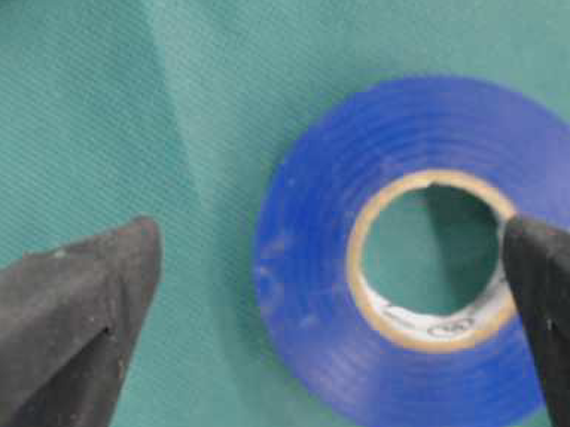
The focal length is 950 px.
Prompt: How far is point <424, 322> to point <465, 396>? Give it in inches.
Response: 0.7

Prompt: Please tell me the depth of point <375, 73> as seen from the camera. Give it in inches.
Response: 8.0

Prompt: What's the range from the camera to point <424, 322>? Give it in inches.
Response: 8.0

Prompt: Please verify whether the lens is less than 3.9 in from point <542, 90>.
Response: No.

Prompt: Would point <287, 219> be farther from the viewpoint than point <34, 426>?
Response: Yes.

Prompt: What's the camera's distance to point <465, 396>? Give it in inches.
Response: 7.6

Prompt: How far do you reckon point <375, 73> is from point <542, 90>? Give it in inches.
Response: 1.4

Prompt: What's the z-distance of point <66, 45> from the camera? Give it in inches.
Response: 8.1

